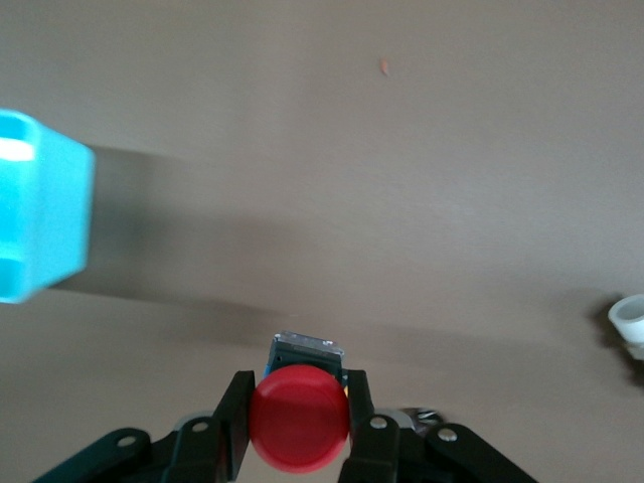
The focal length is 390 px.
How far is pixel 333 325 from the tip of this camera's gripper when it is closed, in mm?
139

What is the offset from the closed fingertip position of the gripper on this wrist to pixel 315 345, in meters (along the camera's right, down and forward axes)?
(0.006, -0.017, 0.013)

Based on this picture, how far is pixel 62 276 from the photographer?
26.4cm

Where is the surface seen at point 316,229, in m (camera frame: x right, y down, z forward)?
(-0.007, -0.012, 0.295)

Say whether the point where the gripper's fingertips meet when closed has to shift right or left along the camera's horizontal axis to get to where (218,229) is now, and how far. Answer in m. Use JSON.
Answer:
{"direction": "left", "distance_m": 0.069}

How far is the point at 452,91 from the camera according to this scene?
28.9 cm

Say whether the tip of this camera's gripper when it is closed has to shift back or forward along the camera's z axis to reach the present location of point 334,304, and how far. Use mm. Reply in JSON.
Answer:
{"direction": "forward", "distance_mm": 137}

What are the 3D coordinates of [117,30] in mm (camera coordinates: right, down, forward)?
(-149, -154, 276)

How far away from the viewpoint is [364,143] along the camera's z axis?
29.0cm

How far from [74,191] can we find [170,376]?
15.3 centimetres

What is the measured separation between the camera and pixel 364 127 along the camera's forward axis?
0.29 meters

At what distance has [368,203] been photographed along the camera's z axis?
29.5 centimetres

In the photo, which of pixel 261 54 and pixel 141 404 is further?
pixel 141 404

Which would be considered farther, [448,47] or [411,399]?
[411,399]

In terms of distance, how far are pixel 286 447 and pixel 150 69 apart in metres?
0.27

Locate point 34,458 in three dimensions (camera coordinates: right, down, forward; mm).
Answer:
(-227, 166, 304)

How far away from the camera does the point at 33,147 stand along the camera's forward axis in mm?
218

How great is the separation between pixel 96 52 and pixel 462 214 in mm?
294

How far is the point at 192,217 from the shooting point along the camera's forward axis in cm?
29.1

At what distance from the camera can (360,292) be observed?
30.1 cm

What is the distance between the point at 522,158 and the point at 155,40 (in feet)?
0.94

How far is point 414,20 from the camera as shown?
283mm

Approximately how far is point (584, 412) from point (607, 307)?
8.9 centimetres

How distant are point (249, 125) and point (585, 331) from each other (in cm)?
30.9

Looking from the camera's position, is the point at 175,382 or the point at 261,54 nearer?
the point at 261,54
